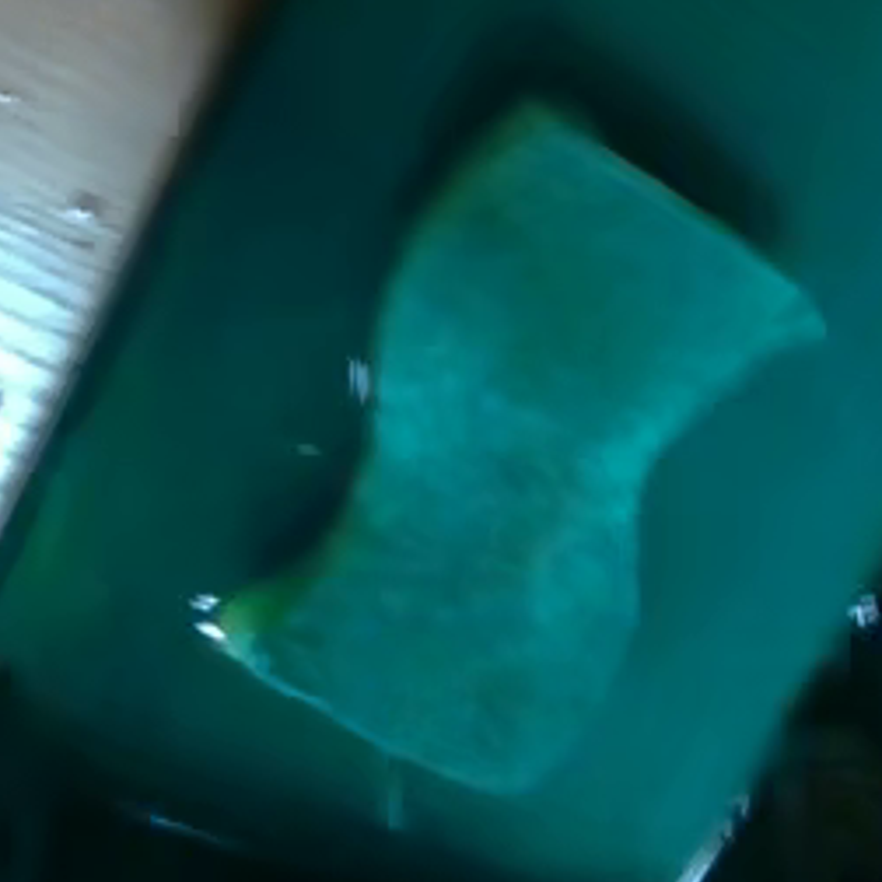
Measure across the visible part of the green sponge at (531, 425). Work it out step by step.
True size ≈ 11.3 cm
Endpoints: (351, 729), (669, 193)
Size in pixels = √((669 − 351)² + (729 − 193)²) = 623 px
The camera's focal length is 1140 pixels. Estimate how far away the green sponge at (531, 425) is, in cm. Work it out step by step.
Distance from the camera = focal length × true size / size in pixels = 1140 × 11.3 / 623 = 20.7 cm
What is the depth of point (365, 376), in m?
0.222
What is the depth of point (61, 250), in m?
0.207
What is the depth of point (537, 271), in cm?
19.7
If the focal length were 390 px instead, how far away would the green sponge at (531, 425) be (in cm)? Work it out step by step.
Distance from the camera = focal length × true size / size in pixels = 390 × 11.3 / 623 = 7.1 cm
